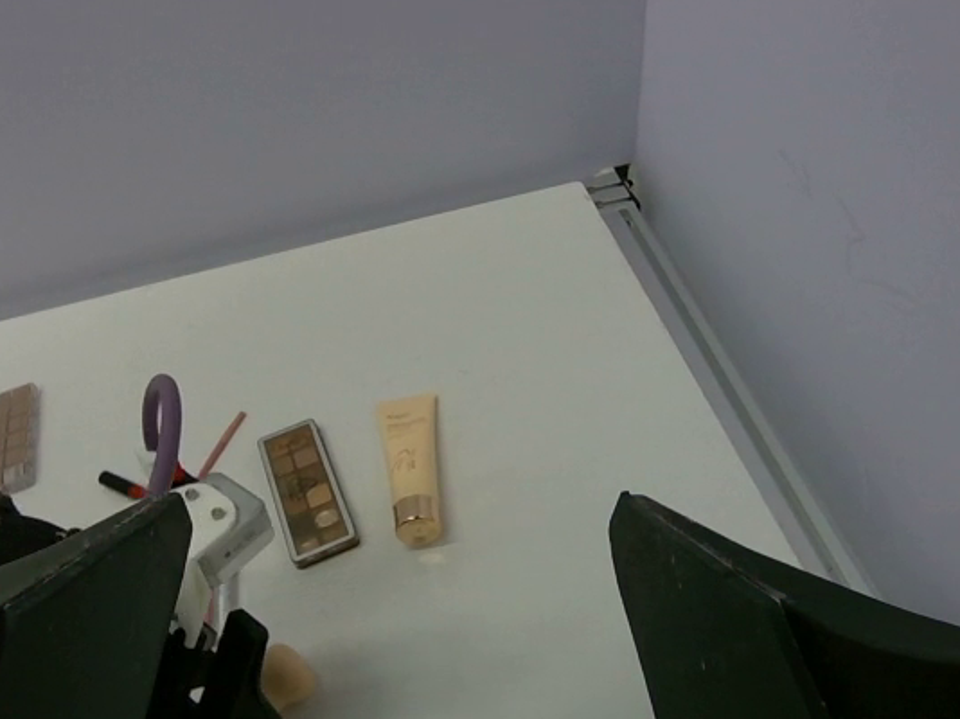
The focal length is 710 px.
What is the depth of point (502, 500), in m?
0.53
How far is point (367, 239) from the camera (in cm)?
76.3
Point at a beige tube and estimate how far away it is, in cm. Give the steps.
Position in the image: (407, 421)
Edges: (389, 471), (436, 469)
Apparent size = sqrt((436 - 389)**2 + (471 - 469)**2) = 47 px
Actual size ~ 3.5 cm
Distance from the camera = focal length * actual size / apparent size = 710 * 3.5 / 47 = 52.9 cm
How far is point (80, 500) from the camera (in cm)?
60.3
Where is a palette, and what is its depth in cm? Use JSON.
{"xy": [319, 529], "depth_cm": 53.2}
